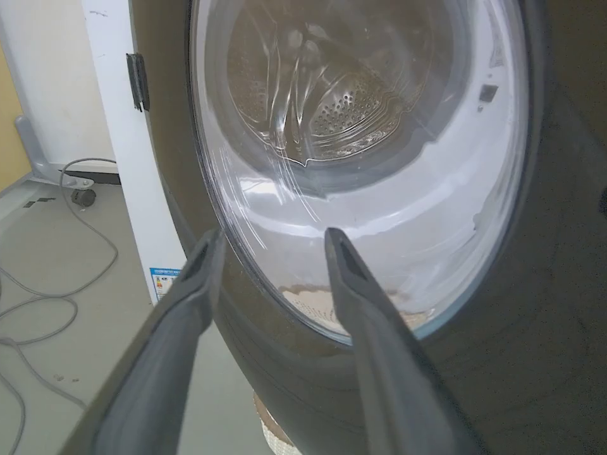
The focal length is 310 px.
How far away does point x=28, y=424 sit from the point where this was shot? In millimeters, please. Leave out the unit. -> 451
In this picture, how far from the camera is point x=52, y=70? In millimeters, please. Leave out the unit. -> 793
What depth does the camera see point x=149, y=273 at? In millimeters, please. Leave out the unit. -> 565
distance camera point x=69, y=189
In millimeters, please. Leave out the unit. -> 942
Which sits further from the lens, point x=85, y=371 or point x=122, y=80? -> point x=85, y=371
